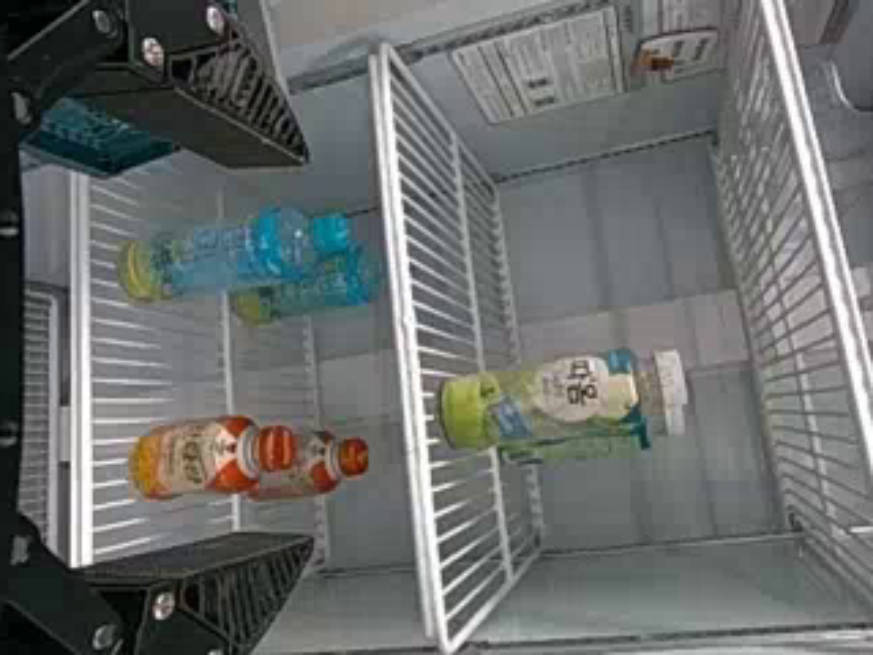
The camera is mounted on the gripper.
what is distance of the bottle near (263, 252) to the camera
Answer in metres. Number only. 0.485
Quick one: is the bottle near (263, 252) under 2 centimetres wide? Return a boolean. False
